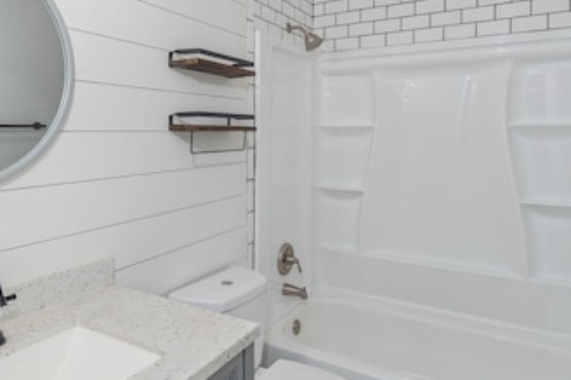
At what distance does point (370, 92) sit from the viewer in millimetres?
2689

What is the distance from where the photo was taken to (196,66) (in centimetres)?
166

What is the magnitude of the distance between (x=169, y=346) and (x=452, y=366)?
197 centimetres

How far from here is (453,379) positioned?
2.49 metres

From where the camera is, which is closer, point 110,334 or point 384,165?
point 110,334

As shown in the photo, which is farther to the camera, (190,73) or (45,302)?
(190,73)

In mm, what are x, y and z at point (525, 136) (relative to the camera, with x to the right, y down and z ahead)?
(1249, -310, 2418)

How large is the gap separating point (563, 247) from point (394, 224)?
0.81 m

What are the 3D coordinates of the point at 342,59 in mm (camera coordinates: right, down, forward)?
(350, -849, 2707)

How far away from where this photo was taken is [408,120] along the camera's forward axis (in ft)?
8.58

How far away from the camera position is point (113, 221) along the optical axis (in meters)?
1.42

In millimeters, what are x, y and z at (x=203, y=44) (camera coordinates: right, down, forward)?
(-367, -648, 1782)

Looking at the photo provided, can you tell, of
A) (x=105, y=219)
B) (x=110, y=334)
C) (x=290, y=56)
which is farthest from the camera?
(x=290, y=56)

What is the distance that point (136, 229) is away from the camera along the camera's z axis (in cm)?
152

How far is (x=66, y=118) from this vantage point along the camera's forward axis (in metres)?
1.22

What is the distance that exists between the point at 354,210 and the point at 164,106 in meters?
1.56

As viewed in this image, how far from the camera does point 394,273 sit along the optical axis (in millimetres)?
2715

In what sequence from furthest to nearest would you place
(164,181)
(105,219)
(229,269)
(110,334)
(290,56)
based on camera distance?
1. (290,56)
2. (229,269)
3. (164,181)
4. (105,219)
5. (110,334)

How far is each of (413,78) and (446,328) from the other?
4.64 ft

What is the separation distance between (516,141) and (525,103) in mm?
206

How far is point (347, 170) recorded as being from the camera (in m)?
2.79

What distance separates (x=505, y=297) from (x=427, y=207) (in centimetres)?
59

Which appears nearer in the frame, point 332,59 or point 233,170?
point 233,170
